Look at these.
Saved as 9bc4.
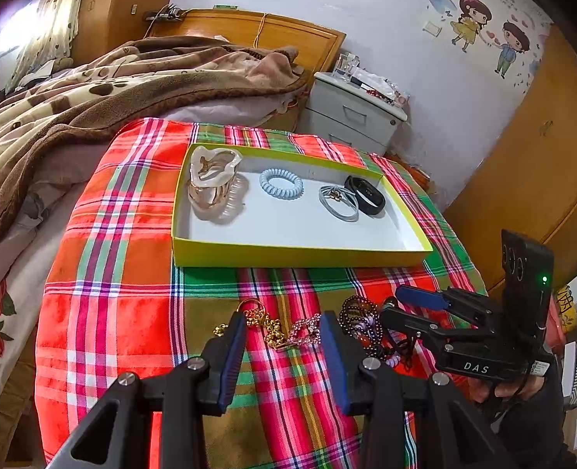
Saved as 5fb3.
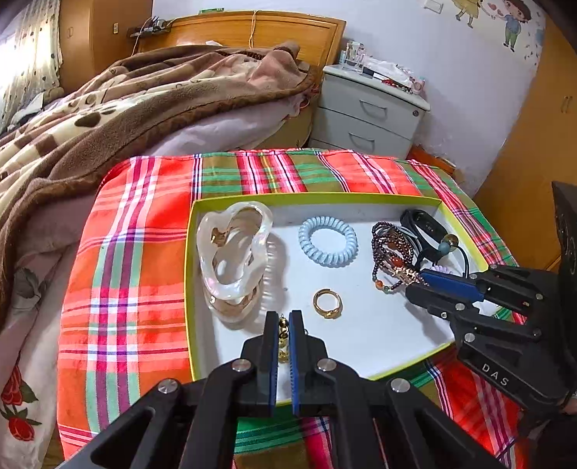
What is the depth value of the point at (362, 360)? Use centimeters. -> It's roughly 14.2 cm from the lens.
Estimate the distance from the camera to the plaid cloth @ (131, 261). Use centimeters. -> The depth is 16.1 cm.
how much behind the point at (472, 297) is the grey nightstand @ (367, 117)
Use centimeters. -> About 63.7 cm.
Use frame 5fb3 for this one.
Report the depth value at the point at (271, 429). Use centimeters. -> I'd estimate 10.4 cm.
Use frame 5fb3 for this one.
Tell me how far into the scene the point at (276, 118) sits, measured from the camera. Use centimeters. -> It's roughly 59.8 cm from the lens.
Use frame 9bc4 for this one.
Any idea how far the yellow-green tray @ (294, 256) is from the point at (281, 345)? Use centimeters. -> About 7.2 cm apart.
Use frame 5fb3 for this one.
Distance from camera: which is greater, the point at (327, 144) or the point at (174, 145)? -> The point at (327, 144) lies farther out.
